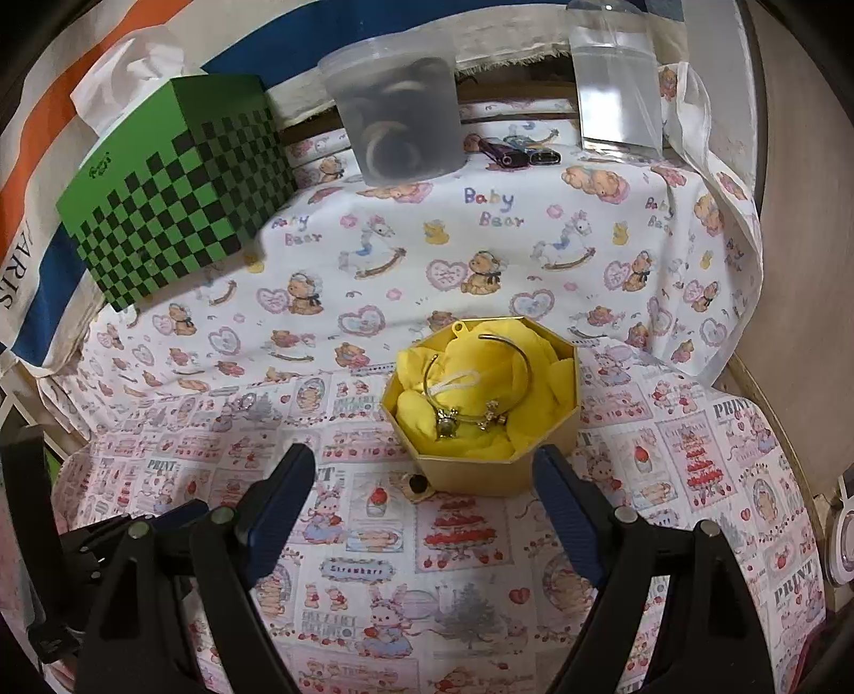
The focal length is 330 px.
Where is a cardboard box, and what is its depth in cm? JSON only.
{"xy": [460, 475], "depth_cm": 16.7}
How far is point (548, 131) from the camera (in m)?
0.225
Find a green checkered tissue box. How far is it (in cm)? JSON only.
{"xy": [191, 174], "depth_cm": 13.5}
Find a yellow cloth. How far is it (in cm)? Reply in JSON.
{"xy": [473, 372], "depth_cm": 21.8}
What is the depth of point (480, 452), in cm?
17.9
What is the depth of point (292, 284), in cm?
22.1
